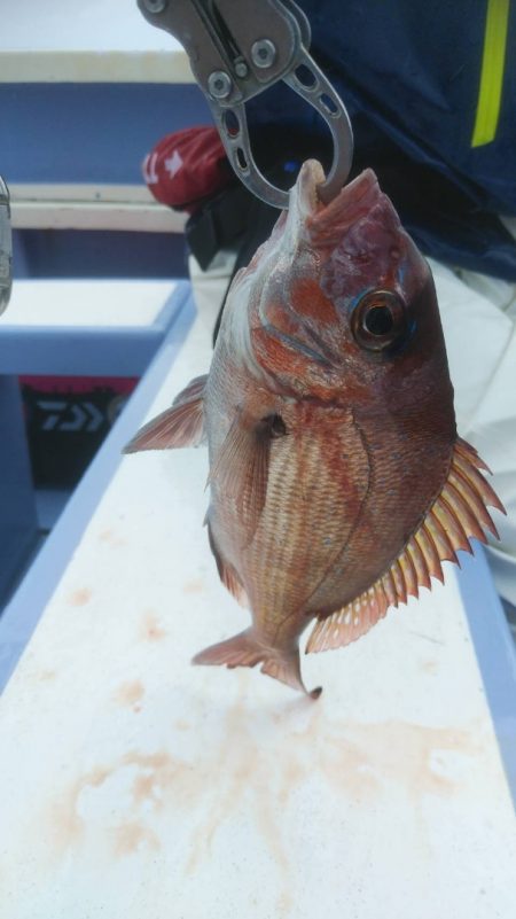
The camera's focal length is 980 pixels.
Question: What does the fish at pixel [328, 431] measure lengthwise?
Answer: 235 millimetres.

